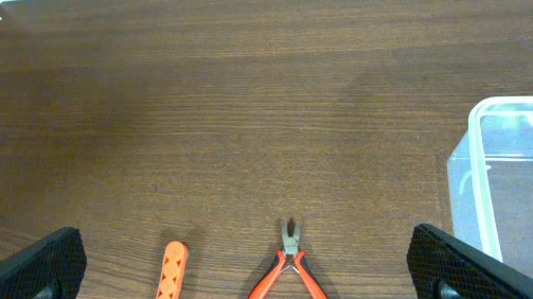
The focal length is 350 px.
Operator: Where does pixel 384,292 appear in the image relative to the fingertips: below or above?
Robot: Below
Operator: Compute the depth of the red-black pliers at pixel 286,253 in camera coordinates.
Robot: 12.4 inches
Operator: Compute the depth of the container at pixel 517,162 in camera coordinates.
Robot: 12.4 inches
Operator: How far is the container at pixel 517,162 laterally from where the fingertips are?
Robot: Right by 9.8 inches
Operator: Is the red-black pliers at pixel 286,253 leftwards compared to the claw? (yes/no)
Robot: No
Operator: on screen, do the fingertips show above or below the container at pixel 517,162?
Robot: Below
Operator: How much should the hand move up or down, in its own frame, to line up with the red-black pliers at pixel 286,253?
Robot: Down by 6.9 inches
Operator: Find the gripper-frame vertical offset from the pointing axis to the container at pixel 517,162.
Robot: Down by 3.9 inches
